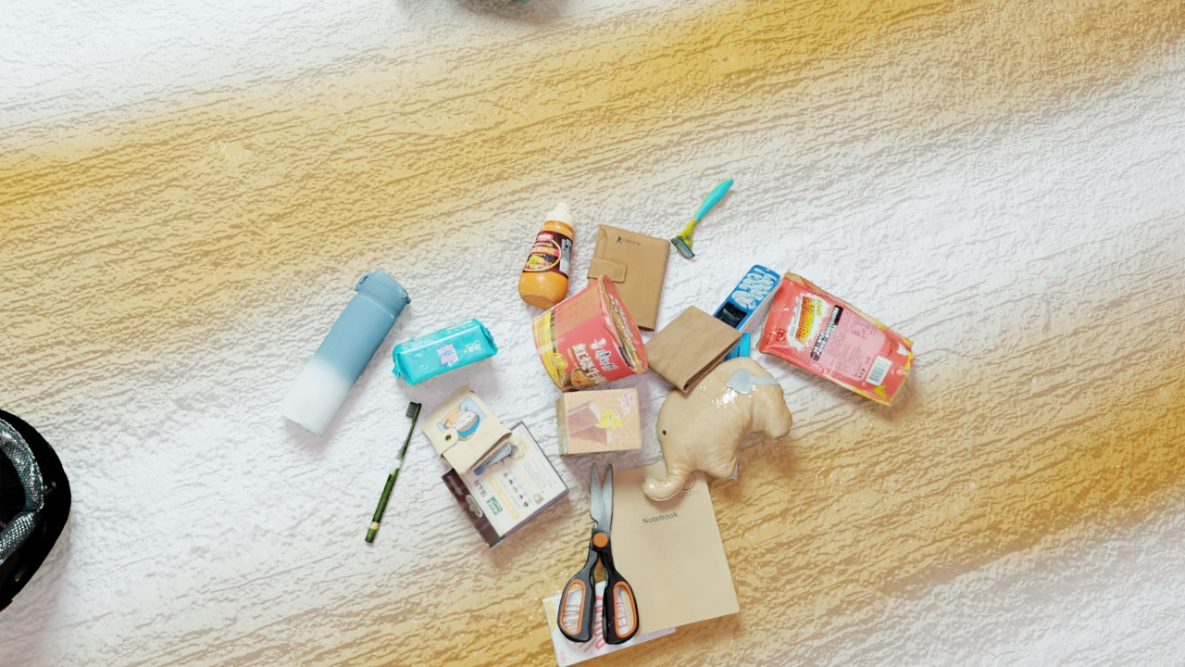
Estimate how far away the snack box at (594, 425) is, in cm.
109.5
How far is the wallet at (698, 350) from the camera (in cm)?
114.0
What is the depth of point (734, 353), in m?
1.16
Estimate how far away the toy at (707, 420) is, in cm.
112.1
